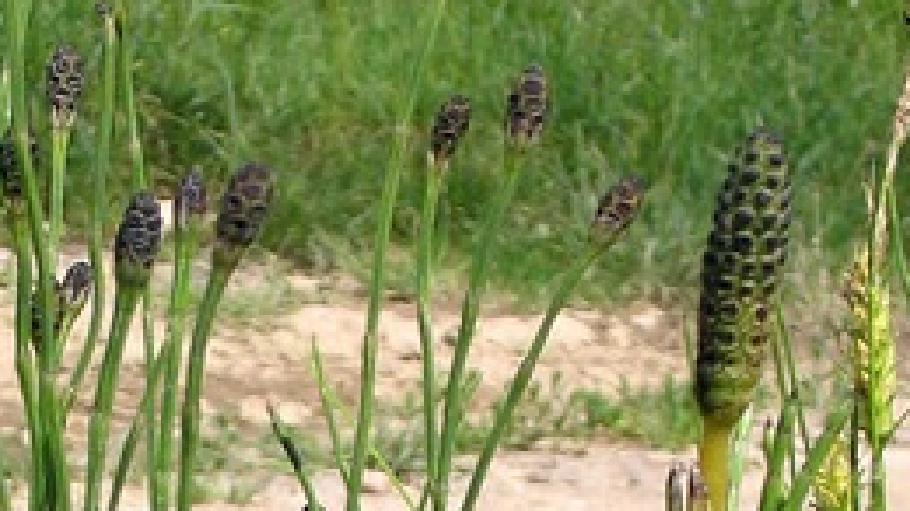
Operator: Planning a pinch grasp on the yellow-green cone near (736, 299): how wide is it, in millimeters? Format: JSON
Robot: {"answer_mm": 7}
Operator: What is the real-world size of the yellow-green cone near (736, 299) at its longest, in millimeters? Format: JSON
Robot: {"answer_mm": 35}
